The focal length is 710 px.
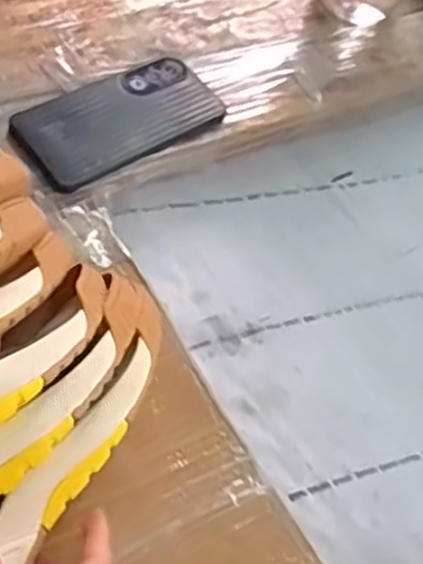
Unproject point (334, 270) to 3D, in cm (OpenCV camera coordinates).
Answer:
(10.0, -0.9, 60.9)

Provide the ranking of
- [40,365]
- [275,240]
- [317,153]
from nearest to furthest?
[40,365], [275,240], [317,153]

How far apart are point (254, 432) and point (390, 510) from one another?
0.102 meters

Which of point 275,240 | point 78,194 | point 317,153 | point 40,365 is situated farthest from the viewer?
point 317,153

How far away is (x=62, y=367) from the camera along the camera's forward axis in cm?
32.0

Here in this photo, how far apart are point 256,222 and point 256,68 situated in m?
0.143

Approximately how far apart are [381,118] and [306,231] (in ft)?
0.585

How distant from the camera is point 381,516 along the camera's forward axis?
0.483 meters

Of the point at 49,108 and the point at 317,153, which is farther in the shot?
the point at 317,153

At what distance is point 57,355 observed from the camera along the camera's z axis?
0.318m

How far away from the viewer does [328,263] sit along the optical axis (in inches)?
24.08

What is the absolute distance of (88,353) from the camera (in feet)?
1.108

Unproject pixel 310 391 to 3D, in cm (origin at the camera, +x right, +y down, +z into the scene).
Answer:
(7.0, 8.0, 52.6)

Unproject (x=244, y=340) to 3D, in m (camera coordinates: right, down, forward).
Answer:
(0.023, 0.044, 0.539)

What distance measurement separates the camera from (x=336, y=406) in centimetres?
52.5

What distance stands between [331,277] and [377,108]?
0.204 meters

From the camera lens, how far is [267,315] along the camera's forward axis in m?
0.559

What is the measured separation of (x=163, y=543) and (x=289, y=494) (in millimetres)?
107

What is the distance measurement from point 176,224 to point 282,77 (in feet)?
0.568

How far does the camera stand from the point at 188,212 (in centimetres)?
60.2

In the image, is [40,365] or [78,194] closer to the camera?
[40,365]

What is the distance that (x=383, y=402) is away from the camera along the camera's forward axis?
540 mm
